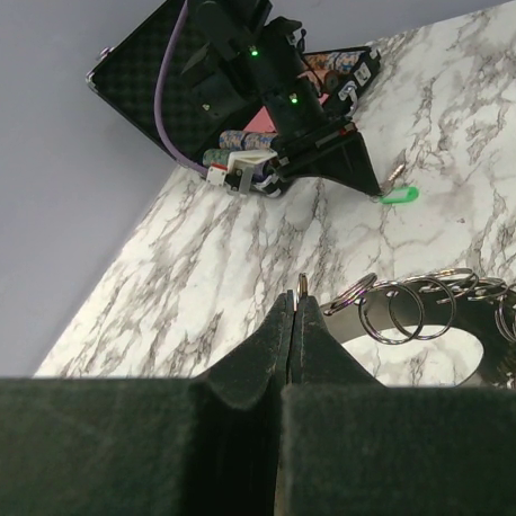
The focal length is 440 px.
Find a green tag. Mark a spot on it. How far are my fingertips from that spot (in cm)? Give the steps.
Where the fingertips would meet: pixel (298, 306), depth ≈ 14.9 cm
Green tag: pixel (408, 194), depth ≈ 50.9 cm
Ahead = object depth − fingertip depth = 50.9 − 14.9 = 36.0 cm
Right of the fingertips ≈ 11.1 cm
Down from the fingertips ≈ -8.4 cm
Distance = √(ahead² + right² + down²) = √(36.0² + 11.1² + (-8.4)²) = 38.6 cm
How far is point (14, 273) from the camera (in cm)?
66.6
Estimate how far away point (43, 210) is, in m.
0.697
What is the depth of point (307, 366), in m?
0.086
